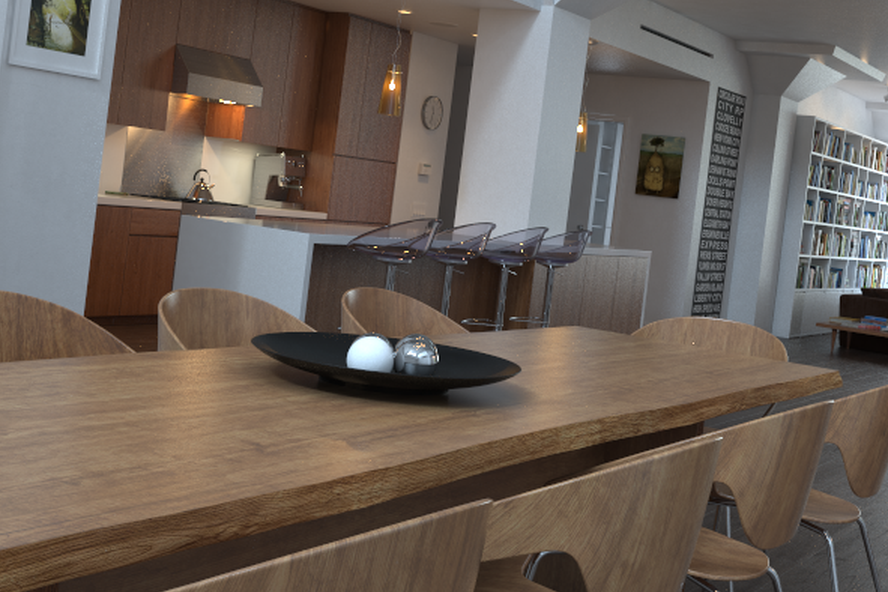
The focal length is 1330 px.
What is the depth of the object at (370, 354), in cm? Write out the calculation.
Edge pixels: (346, 354), (394, 354)
Actual size ≈ 10.2 cm
Size in pixels = 394 − 346 = 48 px
Depth = focal length × actual size ÷ size in pixels = 1330 × 10.2 ÷ 48 = 282.6 cm
